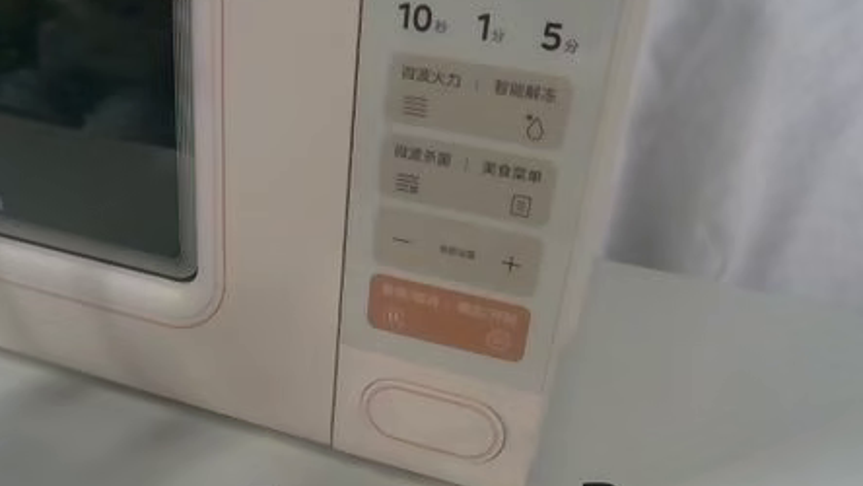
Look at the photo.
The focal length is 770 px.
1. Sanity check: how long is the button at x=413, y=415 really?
5.5 cm
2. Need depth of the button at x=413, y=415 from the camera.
29.5 cm
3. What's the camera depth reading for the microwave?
26.9 cm
